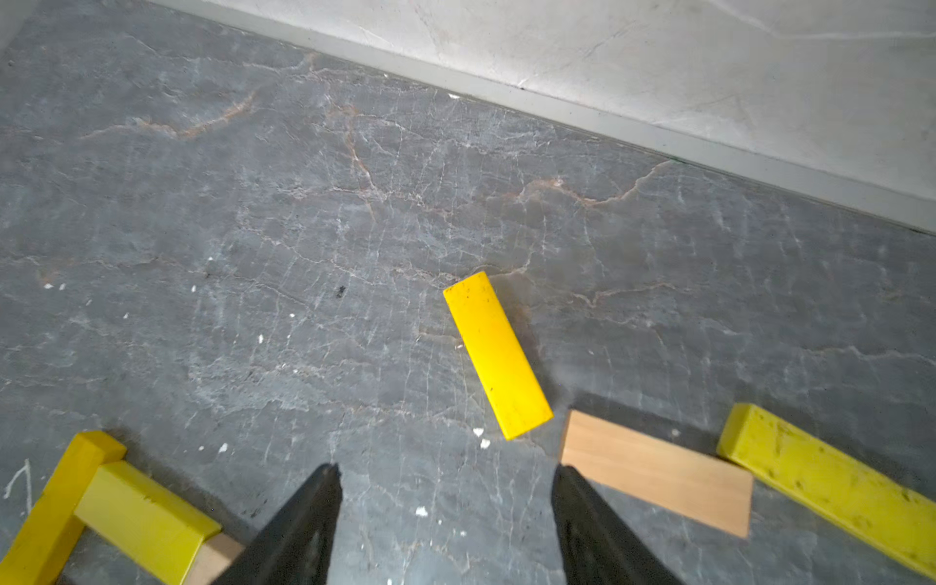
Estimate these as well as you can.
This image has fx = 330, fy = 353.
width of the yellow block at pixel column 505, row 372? approximately 29 mm
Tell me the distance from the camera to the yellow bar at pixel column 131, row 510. approximately 200 mm
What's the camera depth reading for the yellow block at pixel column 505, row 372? approximately 192 mm
